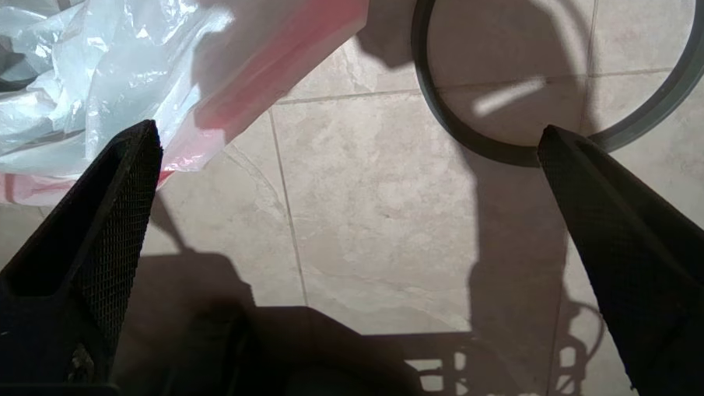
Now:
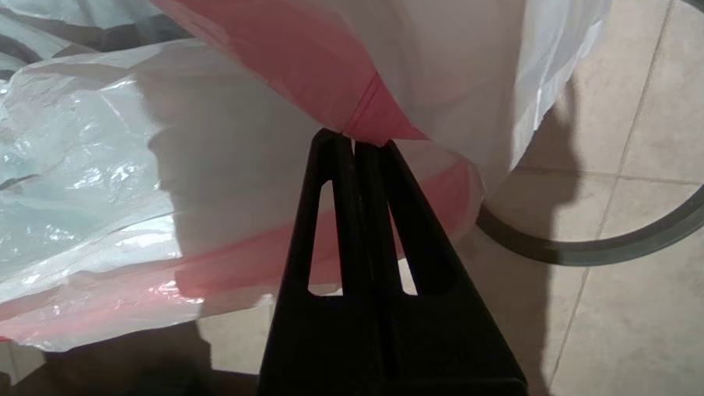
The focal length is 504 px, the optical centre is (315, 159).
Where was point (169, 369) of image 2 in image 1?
[220, 310]
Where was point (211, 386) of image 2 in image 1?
[259, 322]
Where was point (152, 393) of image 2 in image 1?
[205, 329]
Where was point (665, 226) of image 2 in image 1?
[642, 116]
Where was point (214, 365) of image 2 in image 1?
[257, 302]
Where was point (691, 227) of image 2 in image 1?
[665, 112]
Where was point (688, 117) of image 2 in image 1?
[645, 8]
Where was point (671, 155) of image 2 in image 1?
[635, 47]
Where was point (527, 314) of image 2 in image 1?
[527, 218]
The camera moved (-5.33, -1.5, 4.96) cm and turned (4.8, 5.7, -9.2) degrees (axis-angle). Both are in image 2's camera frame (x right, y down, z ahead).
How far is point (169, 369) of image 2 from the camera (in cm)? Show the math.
Same point in image 1: (220, 310)
Lens distortion: small
Without the rotation = (220, 310) rotated by (-4.8, -5.7, 9.2) degrees = (136, 339)
Disparity in x = 136 − 169 = -33 px
Pixels from centre = 136 − 315 = -179 px
Depth = (focal length × move right − pixels from centre × move ahead) / disparity = (504 × (-5.33) − (-179) × 4.96) / (-33) = (-2686.32 − (-887.84)) / (-33) = -1798.48 / (-33) = 54.5 cm
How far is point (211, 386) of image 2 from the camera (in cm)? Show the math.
Same point in image 1: (259, 322)
Lens distortion: small
Without the rotation = (259, 322) rotated by (-4.8, -5.7, 9.2) degrees = (175, 358)
Disparity in x = 175 − 211 = -36 px
Pixels from centre = 175 − 315 = -140 px
Depth = (focal length × move right − pixels from centre × move ahead) / disparity = (504 × (-5.33) − (-140) × 4.96) / (-36) = (-2686.32 − (-694.4)) / (-36) = -1991.92 / (-36) = 55.3 cm
